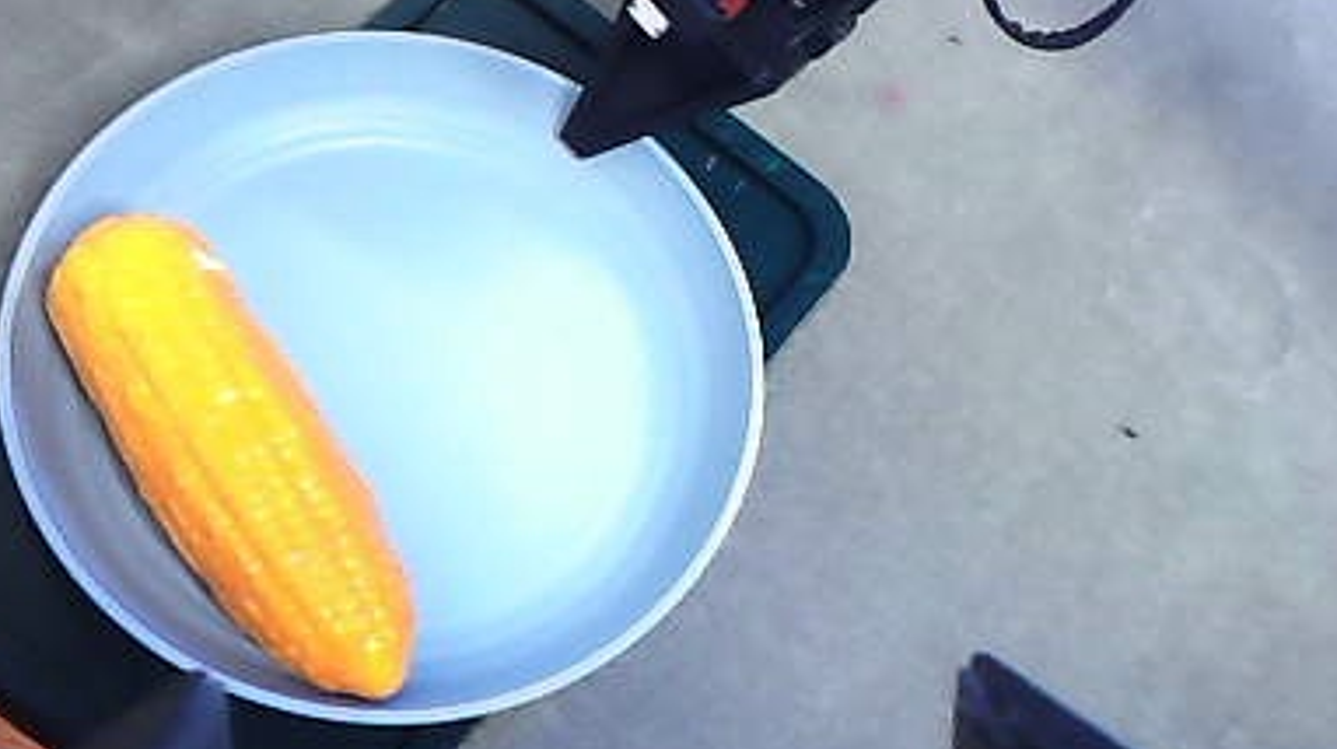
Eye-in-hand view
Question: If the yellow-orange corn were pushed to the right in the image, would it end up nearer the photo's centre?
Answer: yes

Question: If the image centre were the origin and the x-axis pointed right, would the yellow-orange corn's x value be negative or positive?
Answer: negative

